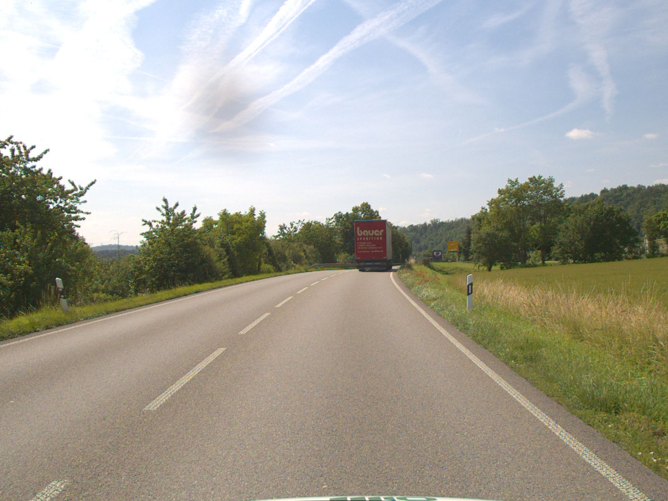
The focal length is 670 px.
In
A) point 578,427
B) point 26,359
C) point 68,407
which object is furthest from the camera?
point 26,359

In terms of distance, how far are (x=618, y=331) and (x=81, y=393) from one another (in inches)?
342

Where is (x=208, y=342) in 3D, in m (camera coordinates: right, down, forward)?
(-2.05, 1.44, 11.09)

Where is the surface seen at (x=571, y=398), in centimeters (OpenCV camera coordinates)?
(249, 148, 701)

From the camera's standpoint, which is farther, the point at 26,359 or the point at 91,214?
the point at 91,214

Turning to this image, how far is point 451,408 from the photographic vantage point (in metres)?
6.60

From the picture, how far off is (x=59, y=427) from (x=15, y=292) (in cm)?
2292

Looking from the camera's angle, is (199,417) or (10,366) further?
(10,366)

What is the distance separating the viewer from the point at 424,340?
455 inches

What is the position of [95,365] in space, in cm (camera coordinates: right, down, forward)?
(-317, 146, 906)

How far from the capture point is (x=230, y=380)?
311 inches

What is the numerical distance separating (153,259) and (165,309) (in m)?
20.4

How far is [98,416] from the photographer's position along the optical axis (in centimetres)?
619

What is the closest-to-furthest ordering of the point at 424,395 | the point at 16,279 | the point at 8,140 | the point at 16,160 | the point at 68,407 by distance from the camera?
1. the point at 68,407
2. the point at 424,395
3. the point at 16,279
4. the point at 16,160
5. the point at 8,140

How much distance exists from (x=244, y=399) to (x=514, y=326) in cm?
670

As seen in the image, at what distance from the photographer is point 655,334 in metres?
9.41

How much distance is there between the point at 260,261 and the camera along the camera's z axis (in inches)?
2262

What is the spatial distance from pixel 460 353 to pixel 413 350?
29.6 inches

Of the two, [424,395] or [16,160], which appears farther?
[16,160]

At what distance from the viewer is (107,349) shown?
10.5 metres

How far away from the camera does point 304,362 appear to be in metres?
9.26

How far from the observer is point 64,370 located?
8.58 meters

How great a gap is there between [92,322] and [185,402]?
29.6 feet
